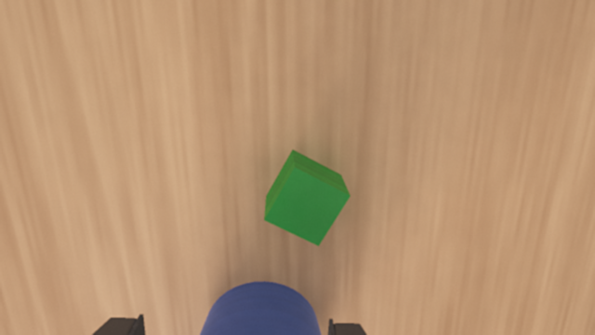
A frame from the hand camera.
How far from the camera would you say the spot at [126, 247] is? About 0.167 metres.
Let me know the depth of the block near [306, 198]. About 0.139 metres.
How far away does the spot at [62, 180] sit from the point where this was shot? About 0.156 metres.
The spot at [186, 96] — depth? About 0.148 metres.
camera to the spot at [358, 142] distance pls About 0.157 metres.
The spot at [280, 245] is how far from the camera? About 0.169 metres.
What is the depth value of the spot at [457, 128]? About 0.157 metres.
